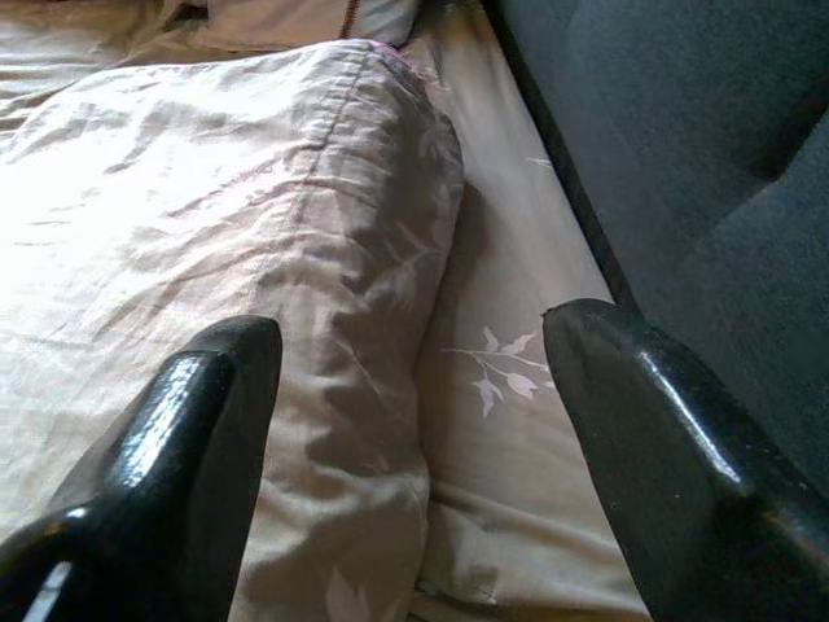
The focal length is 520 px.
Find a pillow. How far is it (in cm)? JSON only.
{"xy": [240, 25], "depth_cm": 68.6}
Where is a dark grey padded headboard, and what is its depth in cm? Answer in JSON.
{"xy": [680, 110], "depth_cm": 30.2}
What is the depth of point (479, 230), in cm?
47.9
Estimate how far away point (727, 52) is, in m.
0.260
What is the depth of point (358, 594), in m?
0.237
